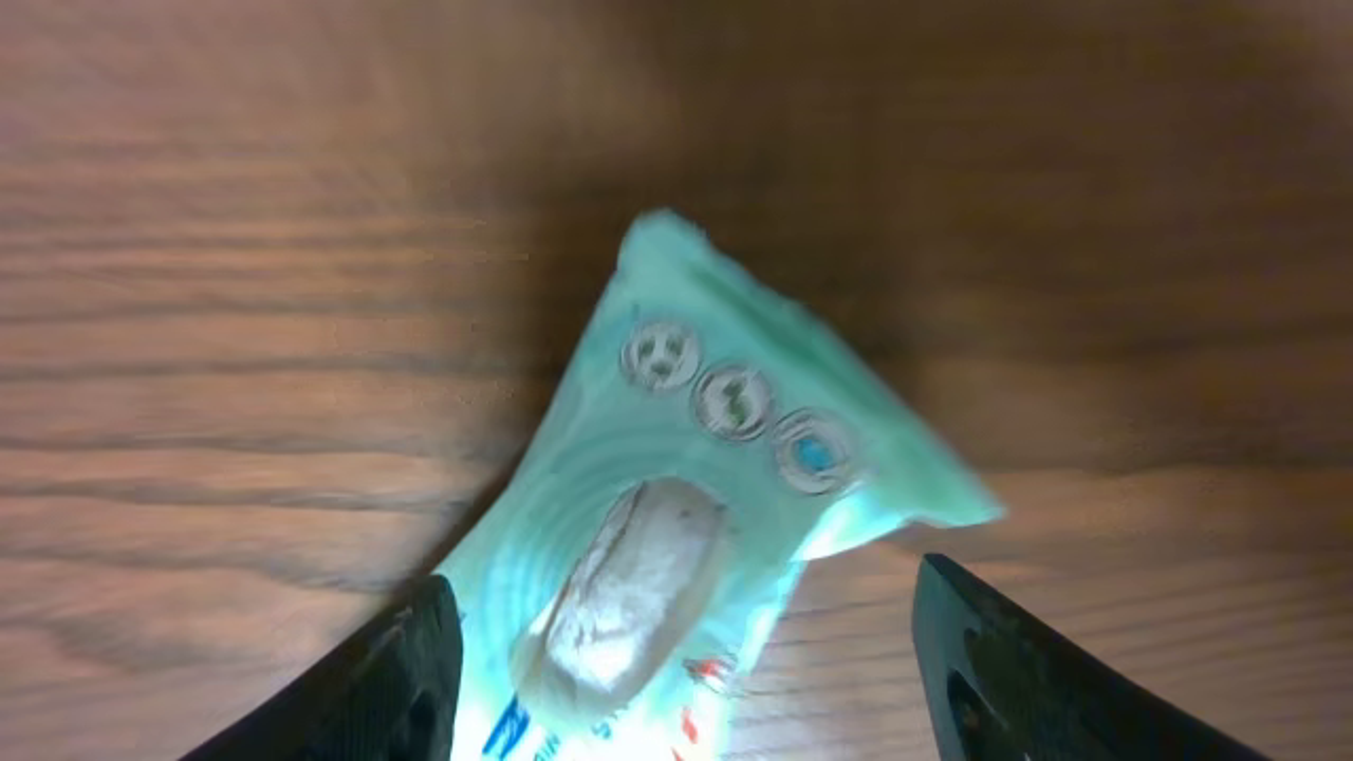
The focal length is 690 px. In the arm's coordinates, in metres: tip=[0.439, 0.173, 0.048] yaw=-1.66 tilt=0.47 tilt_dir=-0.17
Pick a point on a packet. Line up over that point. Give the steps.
Packet: at (730, 455)
Where the gripper would land: (663, 574)
Offset right in the picture: about 0.012 m
Offset up in the picture: about 0.022 m
Picture right, in the arm's axes = (cos(yaw), sin(yaw)) = (cos(-1.66), sin(-1.66)) = (-0.089, -0.996)
Picture up, in the arm's axes = (-sin(yaw), cos(yaw)) = (0.996, -0.089)
Move = offset right * picture right + offset up * picture up = 0.012 * (-0.089, -0.996) + 0.022 * (0.996, -0.089) = (0.021, -0.014) m
Target = tip + move = (0.439, 0.173) + (0.021, -0.014) = (0.460, 0.159) m
Length of the move = sqrt(0.021^2 + (-0.014)^2) = 0.025 m
Lined up to begin with (within 0.02 m)? 0.025 >= 0.02, so no
